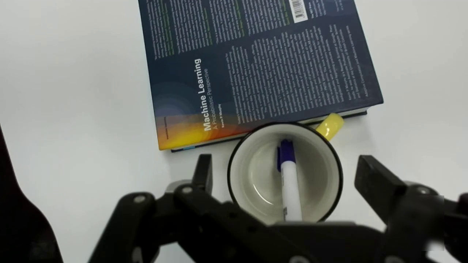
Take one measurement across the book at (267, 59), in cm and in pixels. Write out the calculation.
True span: about 23.7 cm
Edge pixels: (148, 76), (367, 46)
Apparent span = sqrt((367 - 148)^2 + (76 - 46)^2) = 221 px
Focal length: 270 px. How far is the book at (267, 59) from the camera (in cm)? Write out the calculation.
Distance = focal length * true span / apparent span = 270 * 23.7 / 221 = 29.0 cm
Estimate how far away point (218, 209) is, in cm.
9.5
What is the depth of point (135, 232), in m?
0.089
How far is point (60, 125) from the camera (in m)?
0.371
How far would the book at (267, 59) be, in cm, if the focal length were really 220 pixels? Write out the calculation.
Distance = focal length * true span / apparent span = 220 * 23.7 / 221 = 23.6 cm
